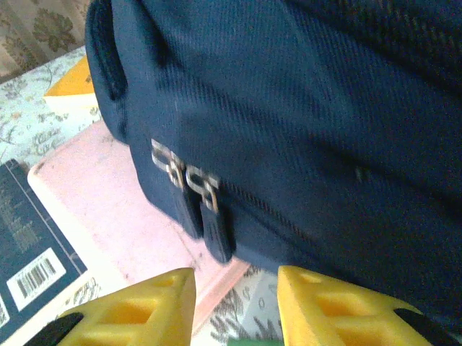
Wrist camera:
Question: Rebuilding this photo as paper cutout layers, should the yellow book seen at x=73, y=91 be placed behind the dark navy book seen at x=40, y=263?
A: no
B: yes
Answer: B: yes

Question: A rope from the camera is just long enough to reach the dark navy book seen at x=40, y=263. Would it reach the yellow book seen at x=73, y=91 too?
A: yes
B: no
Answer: B: no

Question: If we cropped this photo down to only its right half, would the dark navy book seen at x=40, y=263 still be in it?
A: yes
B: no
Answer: B: no

